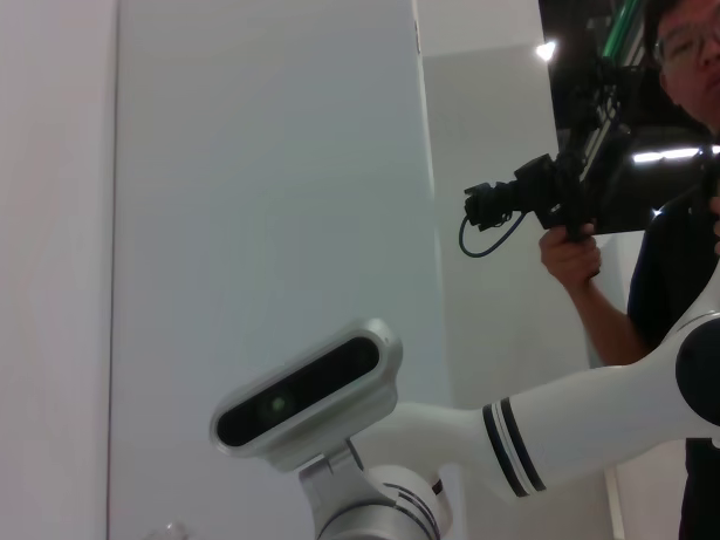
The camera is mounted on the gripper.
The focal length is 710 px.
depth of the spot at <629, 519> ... 151 cm.
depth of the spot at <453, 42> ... 184 cm.
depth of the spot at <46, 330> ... 72 cm.
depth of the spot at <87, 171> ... 84 cm.
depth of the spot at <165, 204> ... 88 cm.
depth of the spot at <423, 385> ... 79 cm.
